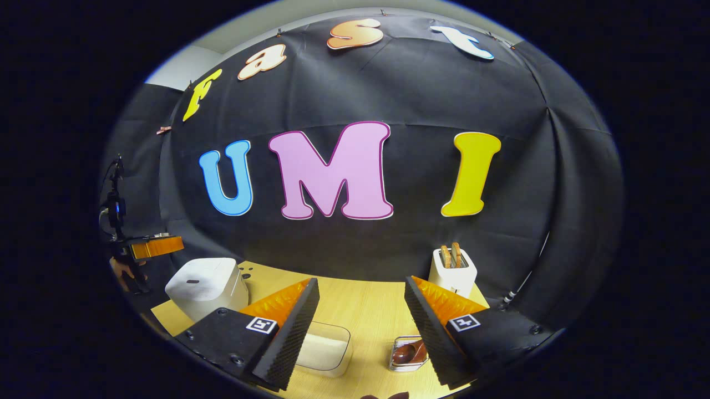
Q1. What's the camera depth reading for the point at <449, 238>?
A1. Around 52.5 cm

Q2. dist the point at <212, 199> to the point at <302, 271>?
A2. Around 51.0 cm

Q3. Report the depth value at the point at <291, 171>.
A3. Around 48.2 cm

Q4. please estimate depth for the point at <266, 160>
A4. Around 48.3 cm

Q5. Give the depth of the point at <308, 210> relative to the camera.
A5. Around 53.0 cm

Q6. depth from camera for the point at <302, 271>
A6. Around 69.1 cm

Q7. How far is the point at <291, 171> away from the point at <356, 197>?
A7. Around 20.6 cm

